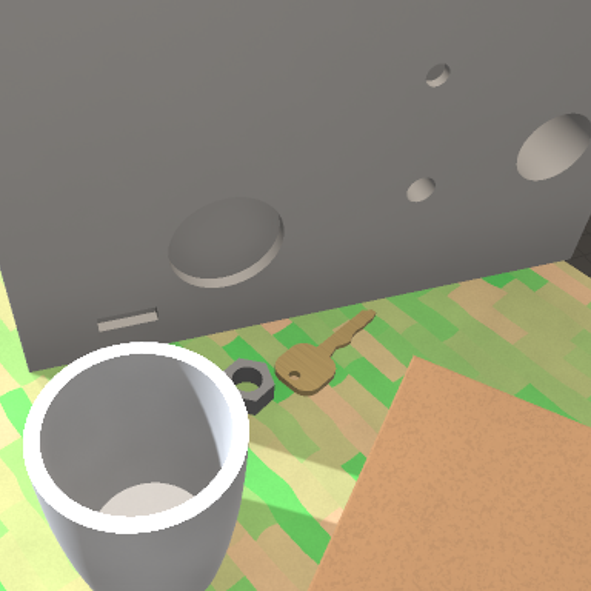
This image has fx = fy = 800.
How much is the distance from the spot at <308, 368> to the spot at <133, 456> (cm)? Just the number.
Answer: 7
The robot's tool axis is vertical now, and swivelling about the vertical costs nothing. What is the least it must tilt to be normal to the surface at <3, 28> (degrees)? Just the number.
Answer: 90
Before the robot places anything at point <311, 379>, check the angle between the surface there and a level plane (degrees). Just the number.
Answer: 1
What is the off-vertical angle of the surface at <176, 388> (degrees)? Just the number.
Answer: 2
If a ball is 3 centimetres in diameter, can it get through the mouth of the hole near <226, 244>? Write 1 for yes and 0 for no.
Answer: 1
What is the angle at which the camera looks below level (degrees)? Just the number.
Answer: 47
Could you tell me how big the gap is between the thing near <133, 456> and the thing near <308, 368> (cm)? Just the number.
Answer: 5
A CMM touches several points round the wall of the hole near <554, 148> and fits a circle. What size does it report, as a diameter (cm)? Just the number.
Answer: 3
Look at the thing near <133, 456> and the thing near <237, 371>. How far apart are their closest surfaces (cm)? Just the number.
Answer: 3
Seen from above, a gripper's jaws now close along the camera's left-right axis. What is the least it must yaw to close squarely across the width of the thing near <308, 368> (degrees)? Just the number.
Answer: 38
